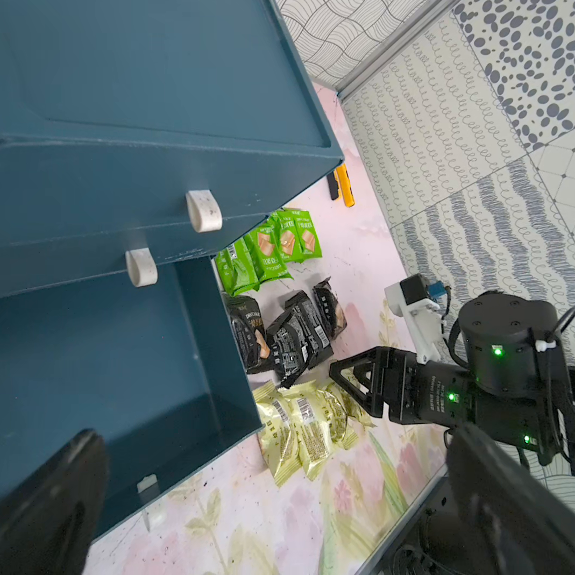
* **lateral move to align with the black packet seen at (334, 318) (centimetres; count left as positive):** -7.4
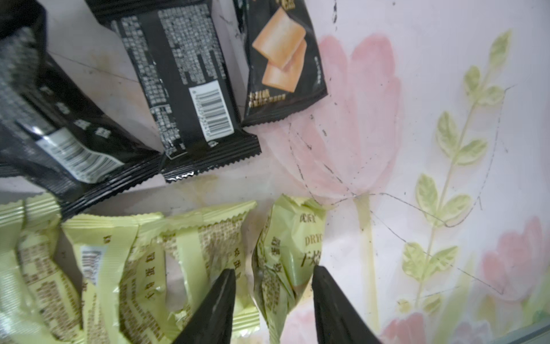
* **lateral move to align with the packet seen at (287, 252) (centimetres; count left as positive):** -0.7
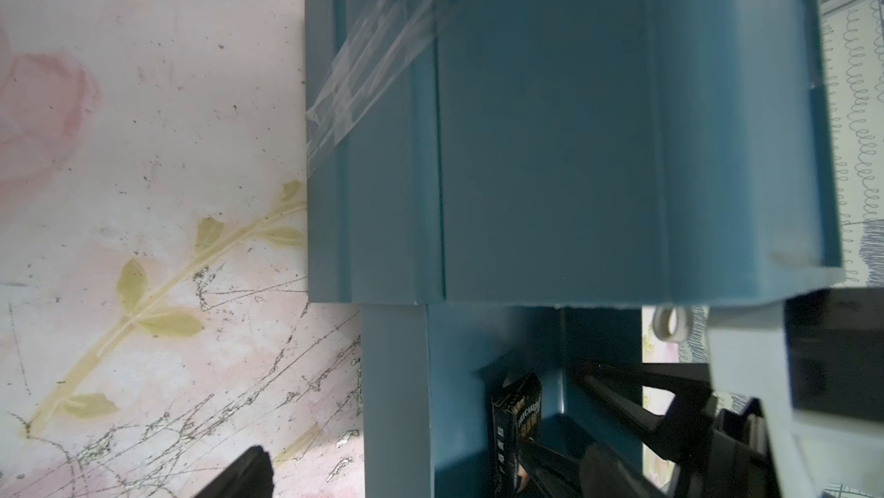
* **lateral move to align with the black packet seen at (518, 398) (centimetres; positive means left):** -5.7
